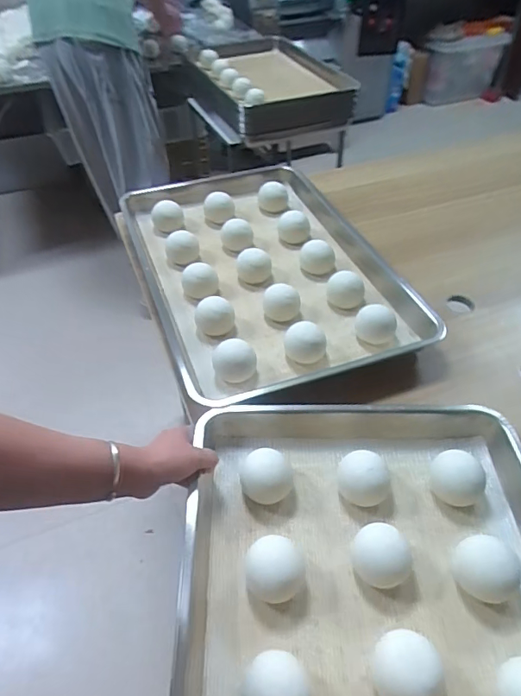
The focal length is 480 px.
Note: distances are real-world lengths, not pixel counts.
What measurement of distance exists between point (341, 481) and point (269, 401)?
129mm

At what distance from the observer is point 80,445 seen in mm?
449

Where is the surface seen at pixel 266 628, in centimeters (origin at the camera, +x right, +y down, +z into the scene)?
(0.5, 27.3, 47.0)

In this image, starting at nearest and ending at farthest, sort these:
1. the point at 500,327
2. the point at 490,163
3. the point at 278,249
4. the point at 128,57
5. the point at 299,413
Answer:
the point at 299,413 → the point at 500,327 → the point at 278,249 → the point at 490,163 → the point at 128,57

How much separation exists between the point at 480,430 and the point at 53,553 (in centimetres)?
111.4

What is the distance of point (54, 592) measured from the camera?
120.6 cm

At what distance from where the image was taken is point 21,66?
1.777 m

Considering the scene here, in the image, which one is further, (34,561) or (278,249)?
(34,561)

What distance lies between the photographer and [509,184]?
42.16 inches

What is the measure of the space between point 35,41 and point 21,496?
173.4 cm

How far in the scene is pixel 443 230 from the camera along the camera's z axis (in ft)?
3.147

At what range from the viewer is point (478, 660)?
0.455 meters

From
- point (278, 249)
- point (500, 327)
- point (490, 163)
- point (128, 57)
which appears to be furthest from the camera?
point (128, 57)

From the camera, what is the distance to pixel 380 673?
1.423 ft

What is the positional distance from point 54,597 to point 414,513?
1.042 m

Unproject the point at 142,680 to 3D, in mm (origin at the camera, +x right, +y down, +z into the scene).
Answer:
(-275, 773, 1125)

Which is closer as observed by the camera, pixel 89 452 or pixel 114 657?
pixel 89 452

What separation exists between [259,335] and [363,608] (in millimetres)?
409

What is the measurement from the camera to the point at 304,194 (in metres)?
1.064

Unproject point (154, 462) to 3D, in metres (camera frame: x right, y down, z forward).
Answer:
(-0.107, 0.116, 0.490)

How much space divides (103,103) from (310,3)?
1.191 meters

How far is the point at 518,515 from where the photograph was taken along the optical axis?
57.1 cm
